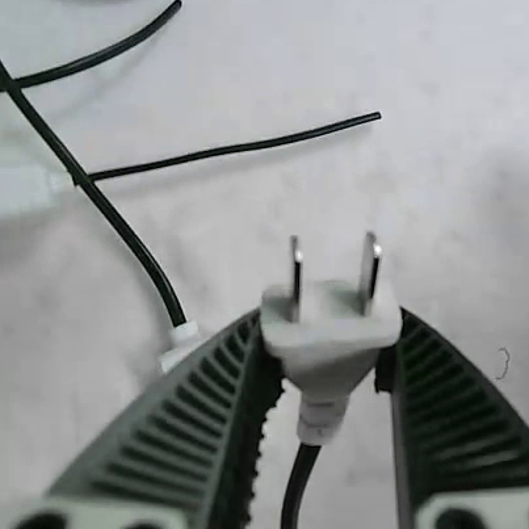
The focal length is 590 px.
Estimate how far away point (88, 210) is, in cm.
24.2
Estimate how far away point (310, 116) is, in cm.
27.2
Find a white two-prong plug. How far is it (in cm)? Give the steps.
Location: (332, 324)
Edges: (270, 353), (400, 311)
Span in the image = √((400 - 270)² + (353 - 311)²) = 137 px
Actual span ≈ 2.7 cm
Distance = focal length × actual span / span in the image = 590 × 2.7 / 137 = 11.6 cm
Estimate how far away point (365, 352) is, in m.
0.118
